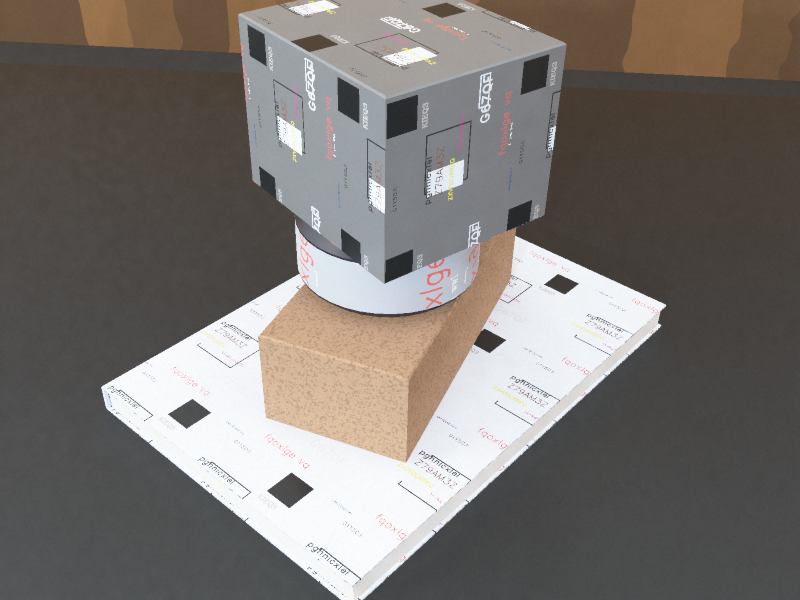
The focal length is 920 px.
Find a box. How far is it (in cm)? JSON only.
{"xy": [400, 123], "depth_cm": 32.6}
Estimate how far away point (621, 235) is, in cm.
58.3
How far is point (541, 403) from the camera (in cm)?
43.4
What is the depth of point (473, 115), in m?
0.348
